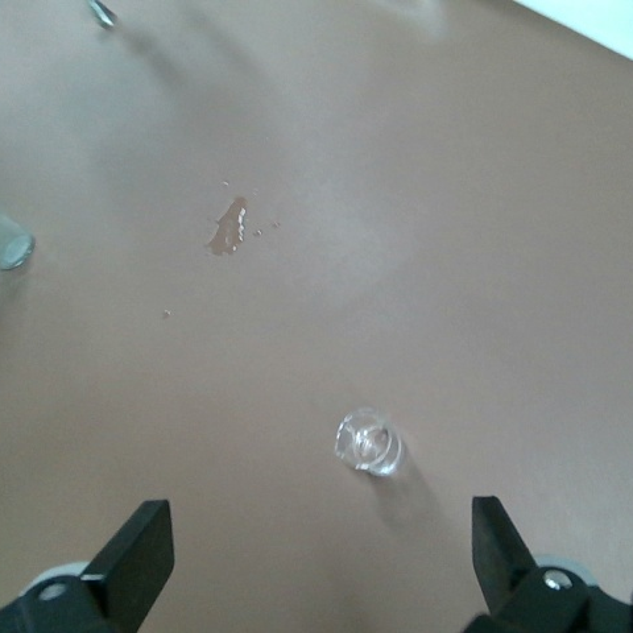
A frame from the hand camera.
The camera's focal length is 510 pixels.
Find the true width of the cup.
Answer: Around 71 millimetres, I'd say.
